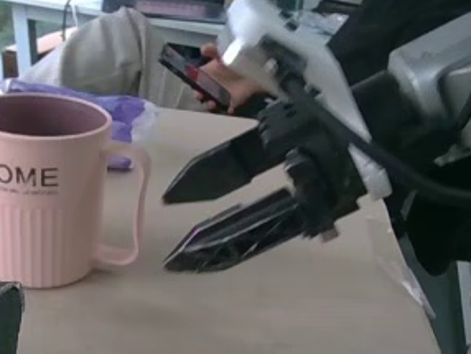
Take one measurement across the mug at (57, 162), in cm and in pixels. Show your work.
True span ~ 11.7 cm
Edges: (52, 95), (68, 284)
Span in the image = sqrt((68 - 52)**2 + (284 - 95)**2) = 190 px
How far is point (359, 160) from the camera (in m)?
0.29
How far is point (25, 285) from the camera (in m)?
0.38
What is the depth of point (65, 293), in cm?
38.0
